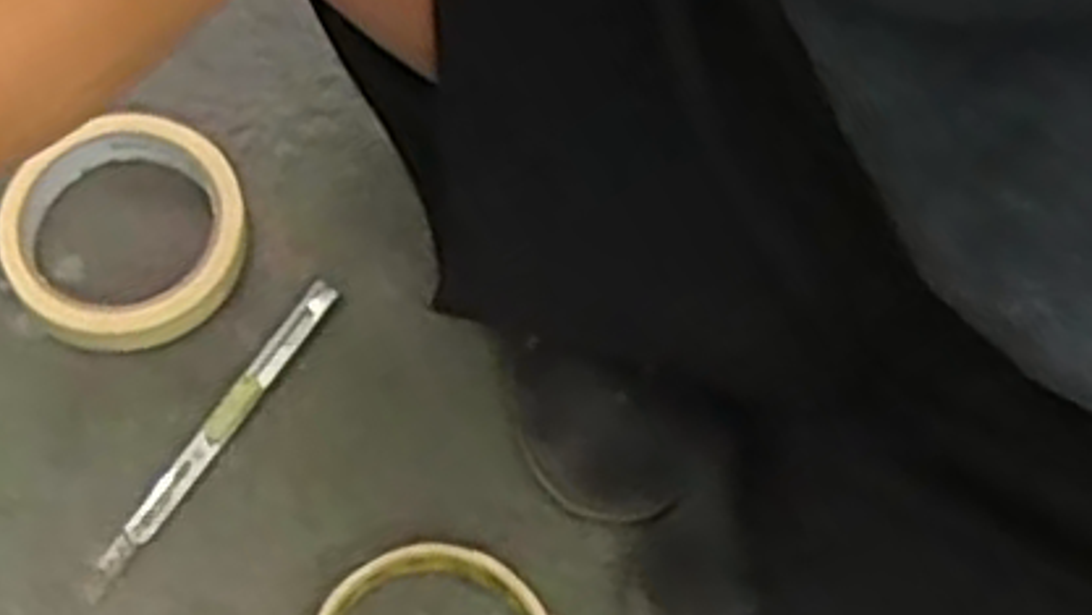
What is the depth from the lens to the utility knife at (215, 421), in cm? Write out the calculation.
Edges: (331, 287), (89, 595)
Physical size across the line of sight: about 15.0 cm
Size in the image = sqrt((331 - 89)^2 + (595 - 287)^2) = 392 px
Focal length: about 1520 px
Distance from the camera = focal length * physical size / size in the image = 1520 * 15.0 / 392 = 58.2 cm
